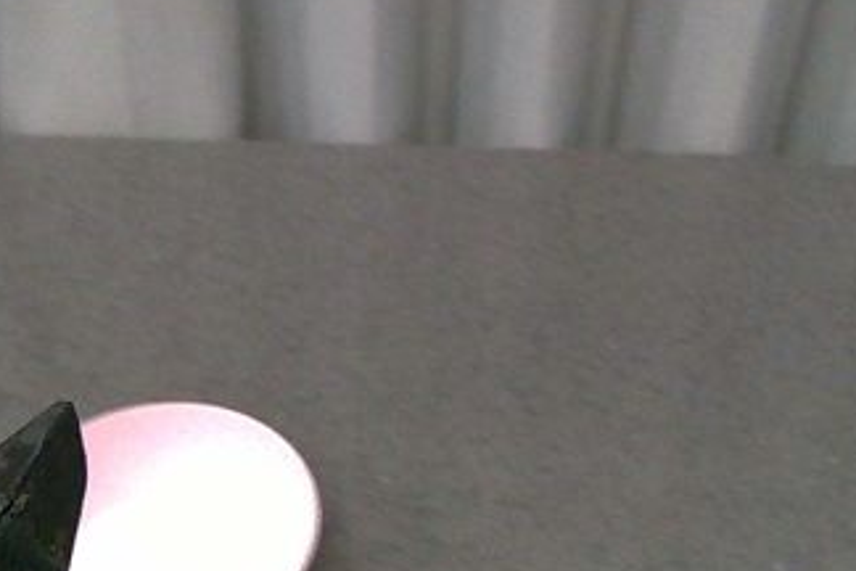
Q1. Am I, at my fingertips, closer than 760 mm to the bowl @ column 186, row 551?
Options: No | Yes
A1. Yes

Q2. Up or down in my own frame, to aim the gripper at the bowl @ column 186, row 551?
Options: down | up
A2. down

